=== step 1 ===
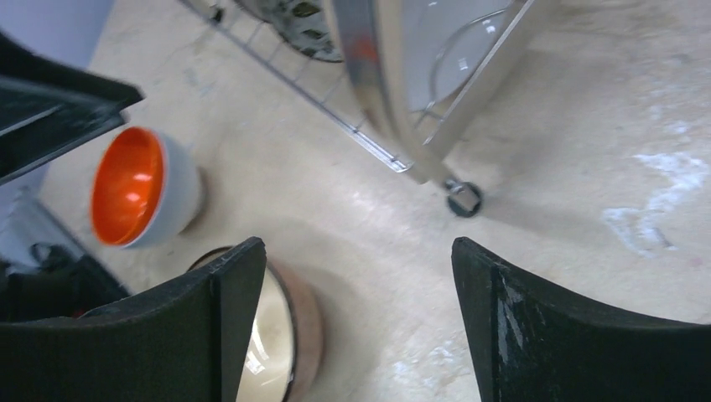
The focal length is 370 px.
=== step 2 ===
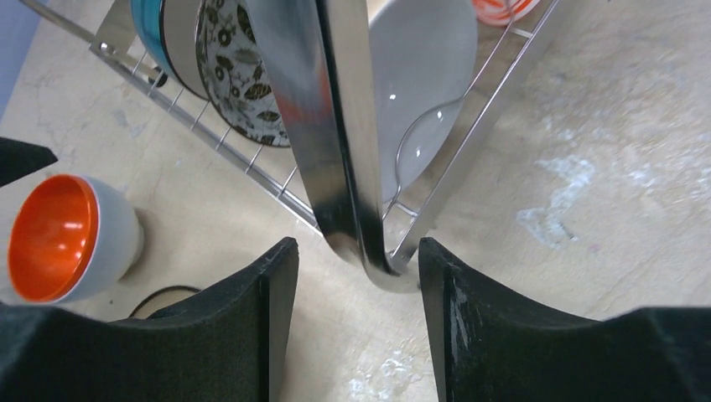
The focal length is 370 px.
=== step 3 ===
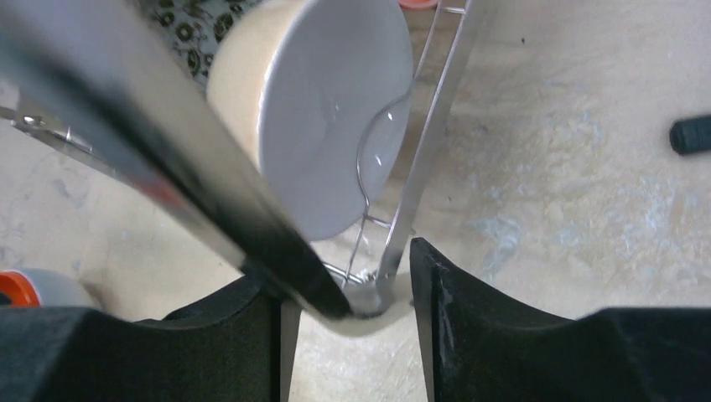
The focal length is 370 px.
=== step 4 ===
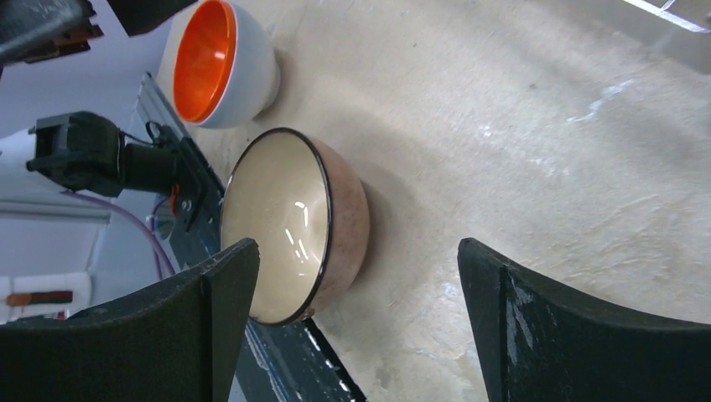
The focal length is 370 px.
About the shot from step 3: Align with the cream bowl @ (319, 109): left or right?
left
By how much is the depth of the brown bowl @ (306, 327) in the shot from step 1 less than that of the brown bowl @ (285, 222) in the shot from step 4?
0.080 meters
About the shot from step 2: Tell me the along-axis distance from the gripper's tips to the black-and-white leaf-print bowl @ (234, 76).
0.113 meters
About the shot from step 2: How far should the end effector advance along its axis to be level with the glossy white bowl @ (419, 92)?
0.091 meters
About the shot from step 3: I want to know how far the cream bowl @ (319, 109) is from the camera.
0.137 meters
